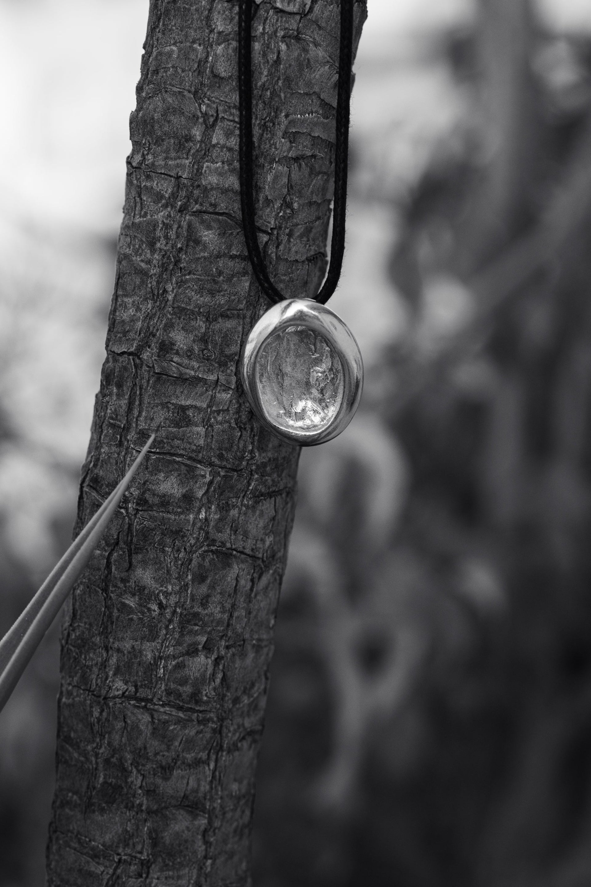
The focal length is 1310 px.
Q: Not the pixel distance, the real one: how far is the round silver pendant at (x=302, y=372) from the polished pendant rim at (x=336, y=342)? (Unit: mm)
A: About 10 mm, straight-line.
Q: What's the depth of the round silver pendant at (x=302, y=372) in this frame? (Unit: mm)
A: Maybe 265 mm.
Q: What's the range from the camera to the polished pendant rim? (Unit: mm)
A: Roughly 259 mm.
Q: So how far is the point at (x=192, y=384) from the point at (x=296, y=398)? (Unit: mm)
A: It comes to 21 mm.
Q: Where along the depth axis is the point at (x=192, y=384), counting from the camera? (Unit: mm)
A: Approximately 263 mm.
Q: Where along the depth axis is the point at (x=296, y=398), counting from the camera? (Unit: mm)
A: About 262 mm.
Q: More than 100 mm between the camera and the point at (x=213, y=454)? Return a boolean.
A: true
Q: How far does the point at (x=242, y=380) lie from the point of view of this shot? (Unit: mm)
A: I'd say 263 mm.
